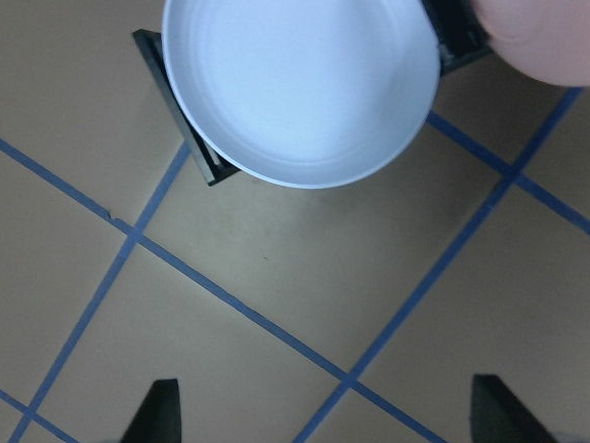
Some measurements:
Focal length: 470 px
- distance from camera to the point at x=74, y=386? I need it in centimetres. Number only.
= 48.5
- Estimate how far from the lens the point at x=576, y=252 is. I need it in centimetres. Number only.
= 41.1
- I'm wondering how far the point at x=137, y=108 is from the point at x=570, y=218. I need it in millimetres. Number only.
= 383
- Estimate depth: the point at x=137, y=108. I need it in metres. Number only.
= 0.414
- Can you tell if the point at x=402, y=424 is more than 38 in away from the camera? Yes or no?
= no
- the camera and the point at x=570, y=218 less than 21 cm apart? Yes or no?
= no
